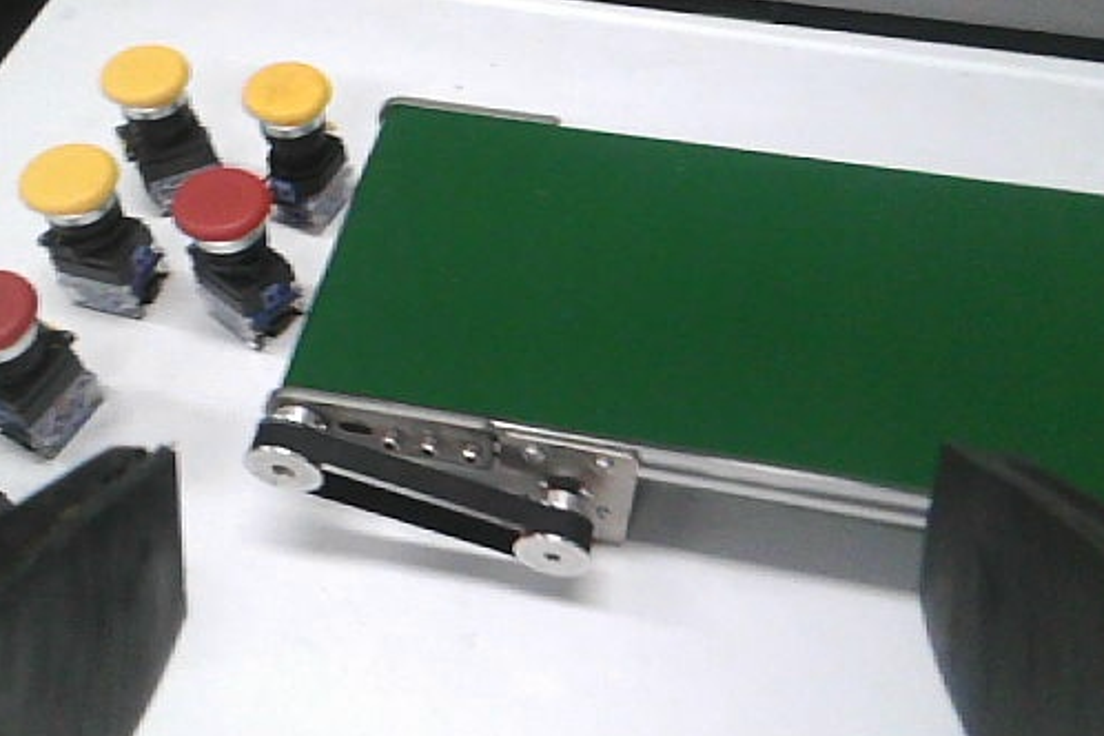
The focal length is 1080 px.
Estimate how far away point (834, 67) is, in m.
0.60
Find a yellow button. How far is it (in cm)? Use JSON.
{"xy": [287, 94], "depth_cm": 46.9}
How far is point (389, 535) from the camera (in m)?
0.42
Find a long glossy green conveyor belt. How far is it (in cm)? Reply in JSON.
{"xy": [834, 318], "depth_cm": 40.7}
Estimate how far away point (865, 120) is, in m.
0.57
